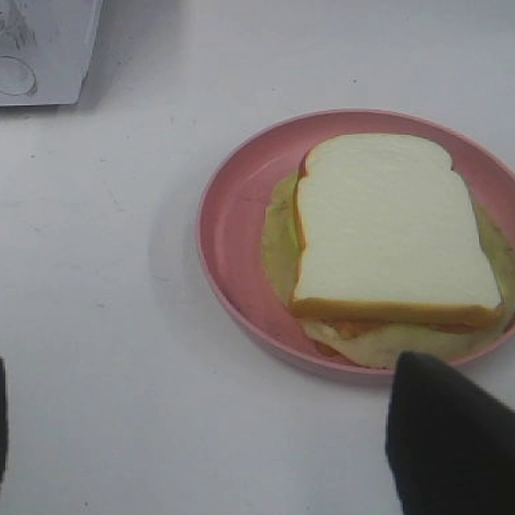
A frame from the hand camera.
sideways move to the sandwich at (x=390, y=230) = right: 11.5 centimetres
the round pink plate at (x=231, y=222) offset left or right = right: 3.0 centimetres
